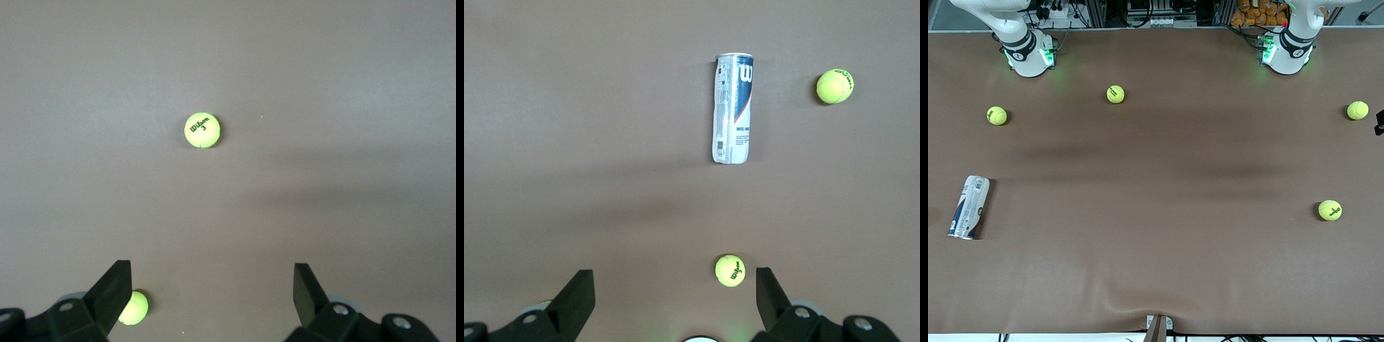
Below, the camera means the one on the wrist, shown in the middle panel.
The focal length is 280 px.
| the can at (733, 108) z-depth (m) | 0.523 |
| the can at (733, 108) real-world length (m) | 0.208 |
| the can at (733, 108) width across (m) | 0.069 |
